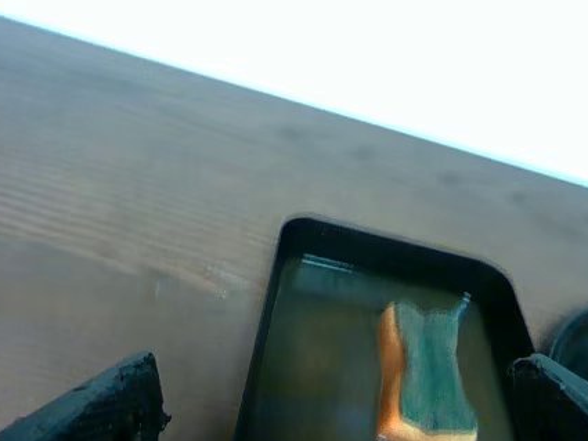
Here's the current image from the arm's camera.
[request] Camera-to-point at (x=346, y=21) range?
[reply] 0.519 m
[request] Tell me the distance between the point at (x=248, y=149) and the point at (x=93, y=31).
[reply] 0.270 m
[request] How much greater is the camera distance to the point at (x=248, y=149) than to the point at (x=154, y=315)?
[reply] 0.177 m
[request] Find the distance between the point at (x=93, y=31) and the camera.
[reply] 0.572 m
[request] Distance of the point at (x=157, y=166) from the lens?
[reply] 0.422 m
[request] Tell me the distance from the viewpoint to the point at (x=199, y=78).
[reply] 0.579 m
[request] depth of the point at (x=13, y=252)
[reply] 0.316 m
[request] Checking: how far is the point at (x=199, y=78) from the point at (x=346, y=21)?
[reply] 0.196 m
